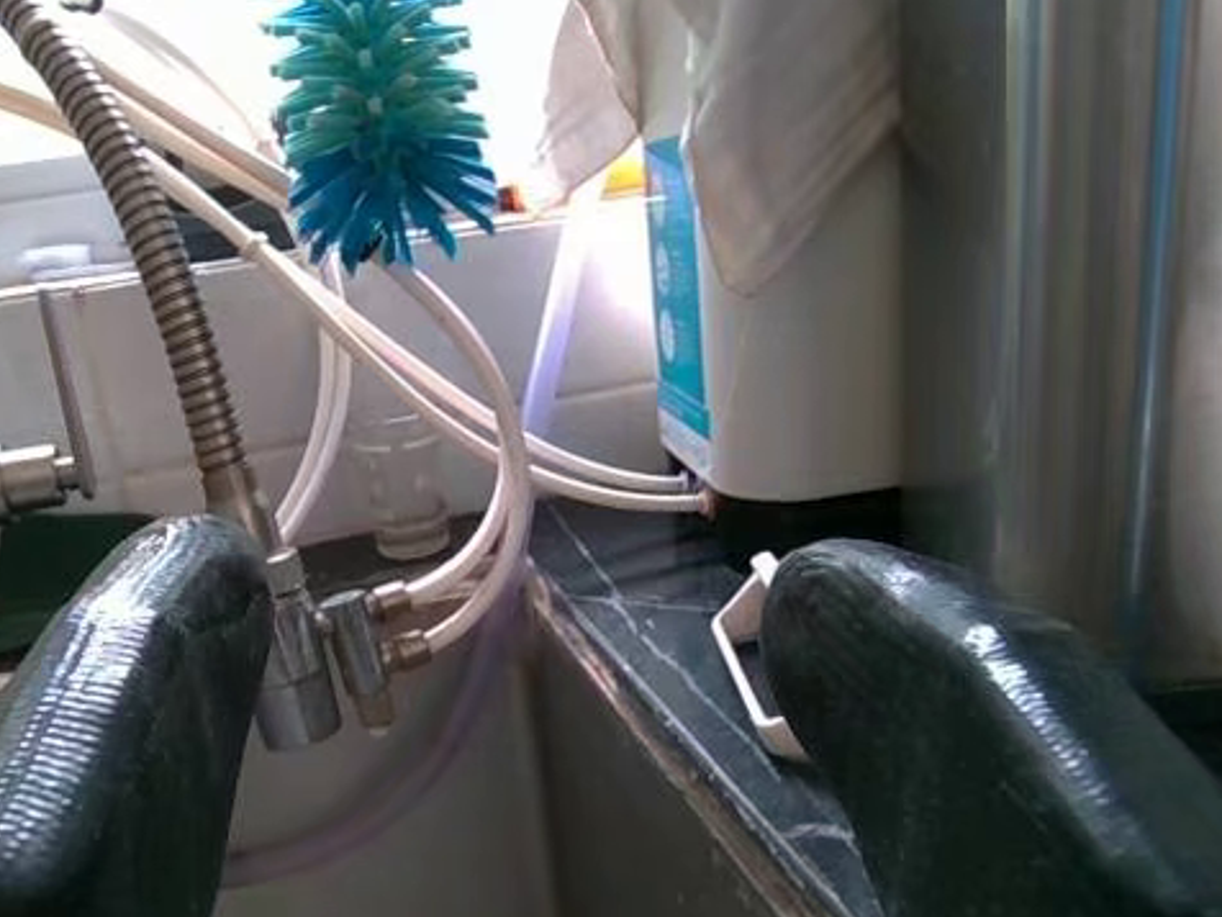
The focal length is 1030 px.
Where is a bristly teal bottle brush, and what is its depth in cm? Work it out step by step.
Pixel: (381, 132)
Edge pixels: (291, 90), (454, 65)
Size in the image = √((454 − 291)² + (90 − 65)²) = 165 px
True size ≈ 4.4 cm
Depth = focal length × true size ÷ size in the image = 1030 × 4.4 ÷ 165 = 27.5 cm
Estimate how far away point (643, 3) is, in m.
0.335
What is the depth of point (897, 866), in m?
0.080
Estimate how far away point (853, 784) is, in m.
0.087
